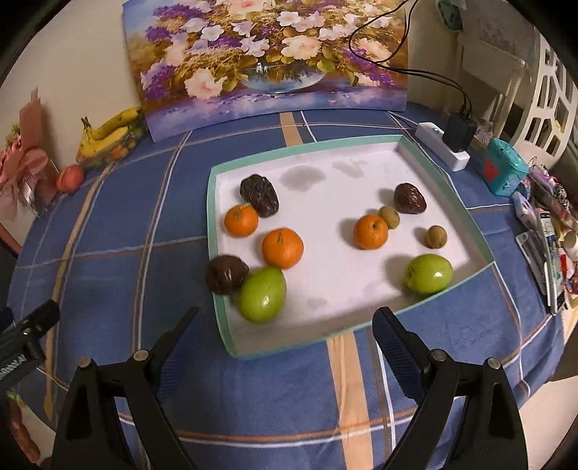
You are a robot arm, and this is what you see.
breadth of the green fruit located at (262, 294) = 37 millimetres
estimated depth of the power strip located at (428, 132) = 313 millimetres
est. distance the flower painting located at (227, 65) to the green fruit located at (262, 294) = 428 millimetres
